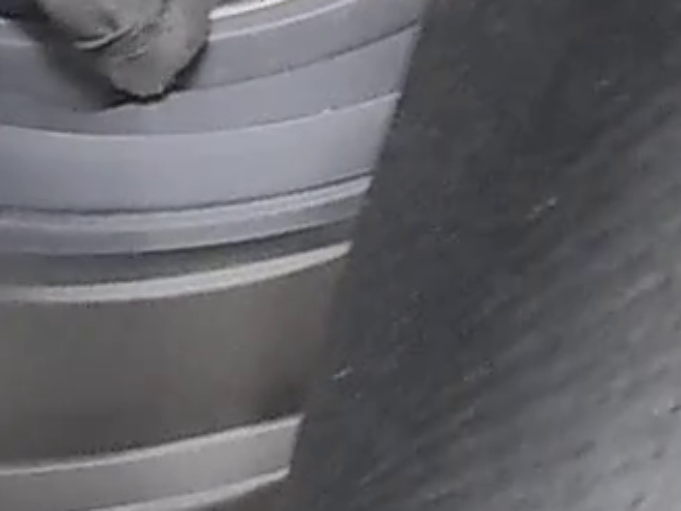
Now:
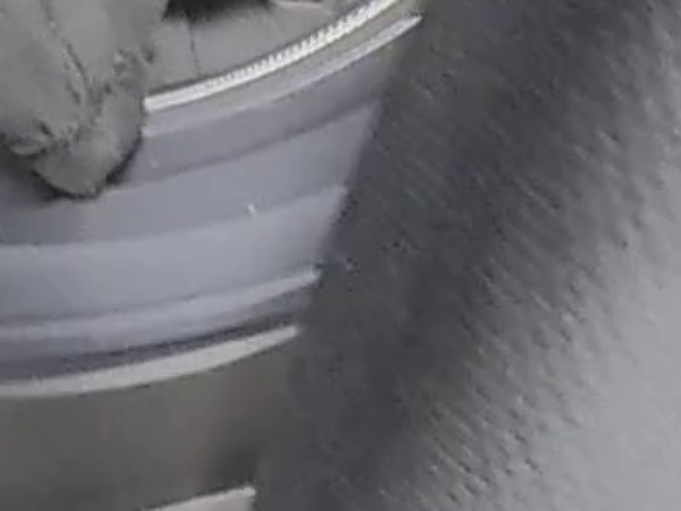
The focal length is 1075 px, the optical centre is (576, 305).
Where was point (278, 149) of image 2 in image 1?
[342, 58]
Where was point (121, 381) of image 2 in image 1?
[171, 288]
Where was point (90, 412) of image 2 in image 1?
[137, 322]
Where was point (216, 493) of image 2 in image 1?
[261, 422]
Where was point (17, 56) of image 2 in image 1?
out of view
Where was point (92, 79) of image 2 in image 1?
out of view
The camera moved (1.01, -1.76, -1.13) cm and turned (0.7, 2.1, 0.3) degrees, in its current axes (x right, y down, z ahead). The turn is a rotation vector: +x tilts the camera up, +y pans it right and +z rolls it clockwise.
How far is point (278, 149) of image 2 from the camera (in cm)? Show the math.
In image 1: (342, 58)
Lens distortion: too large to triangulate
Estimated depth ≈ 26.7 cm
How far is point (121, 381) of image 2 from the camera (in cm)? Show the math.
In image 1: (171, 288)
Lens distortion: too large to triangulate
Estimated depth ≈ 22.4 cm
